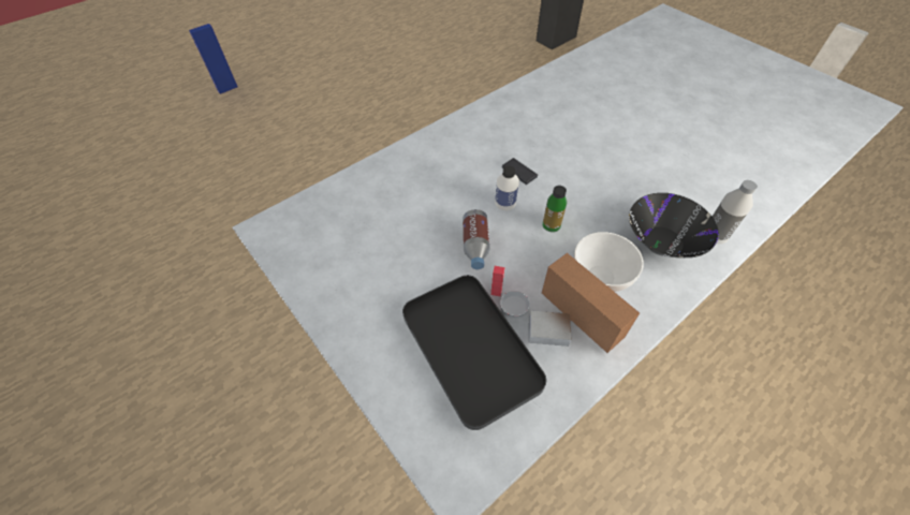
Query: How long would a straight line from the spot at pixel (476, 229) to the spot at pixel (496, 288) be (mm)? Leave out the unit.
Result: 150
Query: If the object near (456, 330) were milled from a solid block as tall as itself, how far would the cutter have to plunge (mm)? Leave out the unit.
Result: 19
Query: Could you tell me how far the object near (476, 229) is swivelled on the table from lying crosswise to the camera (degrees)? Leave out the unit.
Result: 89
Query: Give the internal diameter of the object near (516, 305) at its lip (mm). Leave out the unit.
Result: 60
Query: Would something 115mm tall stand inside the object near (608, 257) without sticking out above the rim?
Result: no
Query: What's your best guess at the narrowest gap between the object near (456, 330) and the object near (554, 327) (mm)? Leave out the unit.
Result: 17
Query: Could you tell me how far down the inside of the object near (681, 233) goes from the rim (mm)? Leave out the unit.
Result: 64
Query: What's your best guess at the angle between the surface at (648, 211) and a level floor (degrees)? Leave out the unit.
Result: 51
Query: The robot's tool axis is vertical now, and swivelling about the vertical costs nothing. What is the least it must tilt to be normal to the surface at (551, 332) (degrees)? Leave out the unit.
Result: 1
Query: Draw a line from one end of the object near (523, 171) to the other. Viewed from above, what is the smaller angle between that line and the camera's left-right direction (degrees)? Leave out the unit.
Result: 48
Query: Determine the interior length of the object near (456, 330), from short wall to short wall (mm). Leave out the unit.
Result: 295
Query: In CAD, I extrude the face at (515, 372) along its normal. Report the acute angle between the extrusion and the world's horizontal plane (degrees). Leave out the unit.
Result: 90
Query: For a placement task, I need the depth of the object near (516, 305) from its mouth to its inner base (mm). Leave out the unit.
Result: 13
